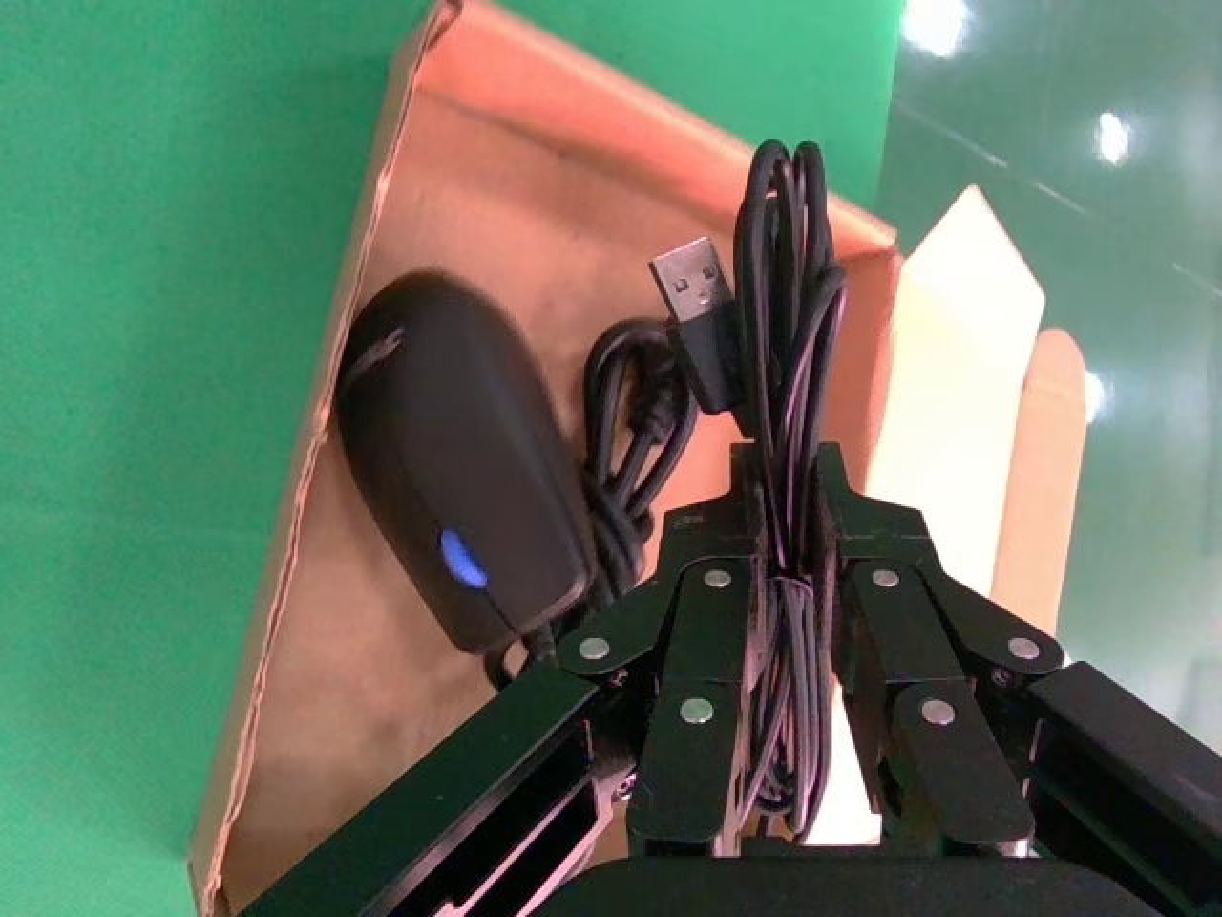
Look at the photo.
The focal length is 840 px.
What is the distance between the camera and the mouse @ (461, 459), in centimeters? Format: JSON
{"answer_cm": 21.5}
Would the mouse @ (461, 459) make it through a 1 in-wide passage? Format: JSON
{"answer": false}
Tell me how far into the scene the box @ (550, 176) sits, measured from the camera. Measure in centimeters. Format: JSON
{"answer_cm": 26.9}
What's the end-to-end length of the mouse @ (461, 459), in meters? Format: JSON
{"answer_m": 0.098}
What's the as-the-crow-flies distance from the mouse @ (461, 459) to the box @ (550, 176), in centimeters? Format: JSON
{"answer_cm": 10.7}
